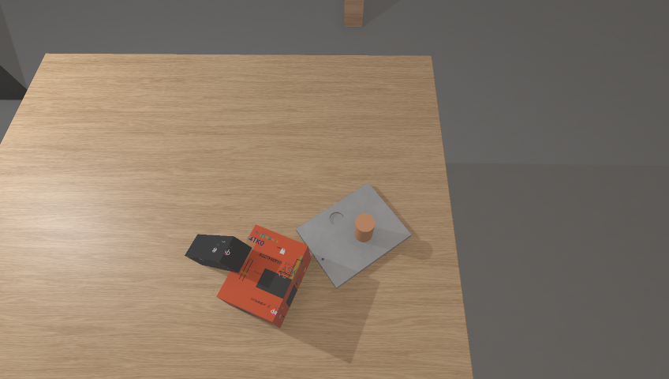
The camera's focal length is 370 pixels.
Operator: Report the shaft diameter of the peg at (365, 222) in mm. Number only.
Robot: 34
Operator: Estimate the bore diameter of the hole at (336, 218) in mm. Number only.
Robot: 27
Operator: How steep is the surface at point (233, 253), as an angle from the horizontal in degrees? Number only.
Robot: 46
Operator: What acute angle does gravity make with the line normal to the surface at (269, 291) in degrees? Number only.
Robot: 0
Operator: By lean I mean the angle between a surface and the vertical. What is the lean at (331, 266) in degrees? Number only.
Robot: 90
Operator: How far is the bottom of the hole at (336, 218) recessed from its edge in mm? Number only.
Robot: 5
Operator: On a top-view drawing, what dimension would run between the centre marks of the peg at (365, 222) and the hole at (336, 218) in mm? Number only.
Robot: 58
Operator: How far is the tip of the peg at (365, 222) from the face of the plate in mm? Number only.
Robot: 55
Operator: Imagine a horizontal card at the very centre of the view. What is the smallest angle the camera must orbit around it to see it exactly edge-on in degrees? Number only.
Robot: 63
